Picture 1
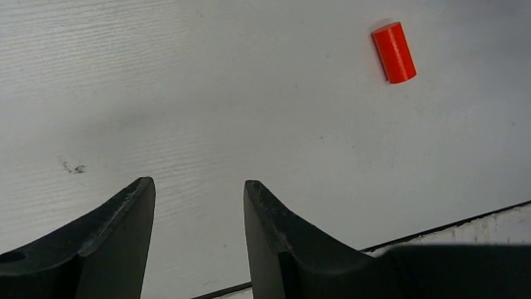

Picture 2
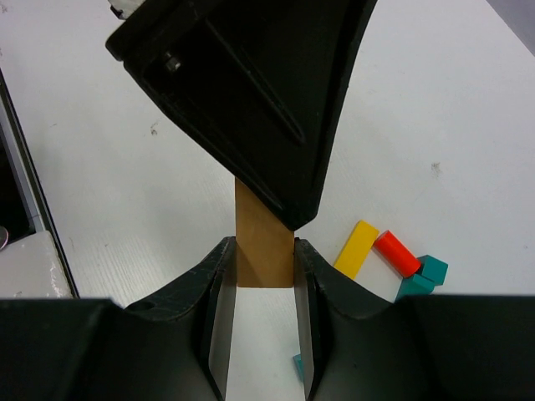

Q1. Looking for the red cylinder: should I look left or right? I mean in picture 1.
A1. right

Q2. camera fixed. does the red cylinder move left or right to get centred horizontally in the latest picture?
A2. left

